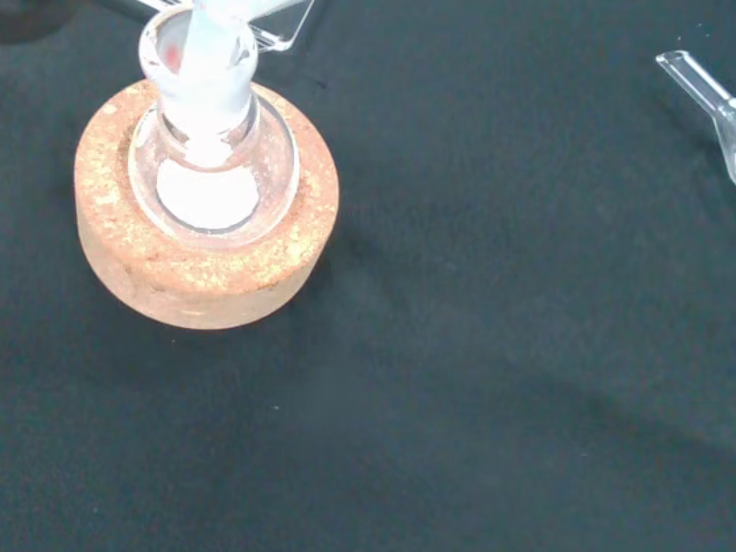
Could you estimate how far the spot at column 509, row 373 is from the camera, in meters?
Somewhere near 0.280 m.

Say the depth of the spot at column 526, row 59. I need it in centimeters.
That's 34.7 cm.

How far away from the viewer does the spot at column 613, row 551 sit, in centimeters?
Approximately 26.4 cm.

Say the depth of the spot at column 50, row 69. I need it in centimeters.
The spot at column 50, row 69 sits about 27.6 cm away.

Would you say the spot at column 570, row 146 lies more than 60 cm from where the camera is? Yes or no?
no

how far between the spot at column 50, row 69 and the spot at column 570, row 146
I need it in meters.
It comes to 0.201 m.

